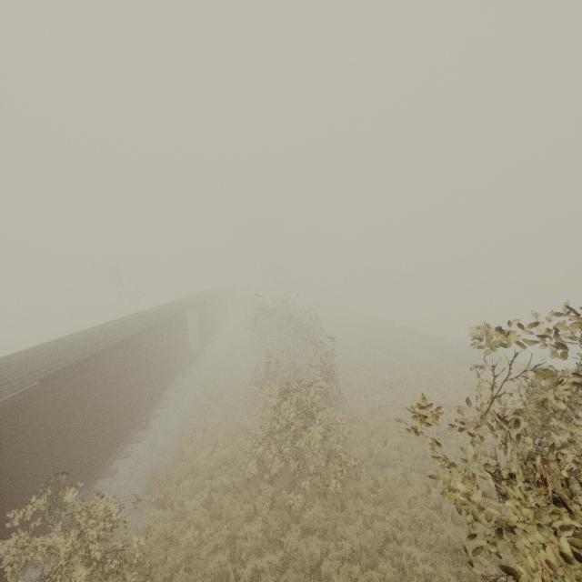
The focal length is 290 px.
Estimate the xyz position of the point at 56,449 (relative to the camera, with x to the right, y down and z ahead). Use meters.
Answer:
(-6.16, 4.17, 7.65)

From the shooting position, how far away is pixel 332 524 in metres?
8.55

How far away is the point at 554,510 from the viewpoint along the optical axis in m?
2.57

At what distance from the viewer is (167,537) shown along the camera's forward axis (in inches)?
344

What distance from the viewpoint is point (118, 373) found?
10891mm

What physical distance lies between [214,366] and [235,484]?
1248 centimetres

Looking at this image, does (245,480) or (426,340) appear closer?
(245,480)

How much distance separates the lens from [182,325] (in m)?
18.7

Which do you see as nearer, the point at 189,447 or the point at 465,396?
the point at 189,447

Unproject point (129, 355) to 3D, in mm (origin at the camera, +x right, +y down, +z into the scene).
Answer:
(-6548, 2601, 11805)

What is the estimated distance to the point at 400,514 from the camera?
8.40 metres

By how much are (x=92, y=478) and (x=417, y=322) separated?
34.4m

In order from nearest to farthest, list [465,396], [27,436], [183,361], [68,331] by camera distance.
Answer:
[27,436], [465,396], [183,361], [68,331]

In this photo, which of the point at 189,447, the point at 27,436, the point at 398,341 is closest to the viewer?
the point at 27,436

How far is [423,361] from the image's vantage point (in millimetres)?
20297

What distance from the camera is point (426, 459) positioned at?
418 inches

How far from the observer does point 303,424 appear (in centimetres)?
995

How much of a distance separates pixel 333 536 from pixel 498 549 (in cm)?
669

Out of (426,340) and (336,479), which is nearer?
(336,479)

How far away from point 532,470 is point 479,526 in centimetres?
89
